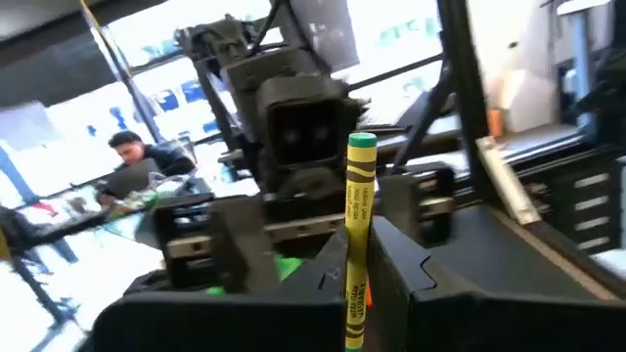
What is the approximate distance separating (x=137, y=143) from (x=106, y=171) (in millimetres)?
1169

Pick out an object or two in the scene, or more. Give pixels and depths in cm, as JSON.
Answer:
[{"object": "person", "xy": [132, 157], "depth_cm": 224.5}]

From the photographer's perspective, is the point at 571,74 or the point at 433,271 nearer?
the point at 433,271

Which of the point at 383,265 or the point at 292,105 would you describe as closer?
the point at 383,265

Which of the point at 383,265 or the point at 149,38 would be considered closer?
the point at 383,265

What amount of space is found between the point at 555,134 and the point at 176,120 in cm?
339.9

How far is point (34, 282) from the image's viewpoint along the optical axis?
7.621 ft

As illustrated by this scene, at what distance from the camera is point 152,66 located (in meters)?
2.89

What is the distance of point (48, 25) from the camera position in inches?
106.08

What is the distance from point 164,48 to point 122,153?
1.15 meters

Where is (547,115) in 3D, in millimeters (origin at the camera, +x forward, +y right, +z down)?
(2771, 2046, -559)

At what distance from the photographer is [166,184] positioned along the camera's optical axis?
2.01 meters

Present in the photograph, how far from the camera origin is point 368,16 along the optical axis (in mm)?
2848

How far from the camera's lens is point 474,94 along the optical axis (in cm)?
50.1

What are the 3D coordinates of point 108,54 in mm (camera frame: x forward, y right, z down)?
(2788, -1850, -1112)

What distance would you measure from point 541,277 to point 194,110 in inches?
125.52

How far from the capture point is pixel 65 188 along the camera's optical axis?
311.6 cm

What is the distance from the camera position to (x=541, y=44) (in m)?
2.60
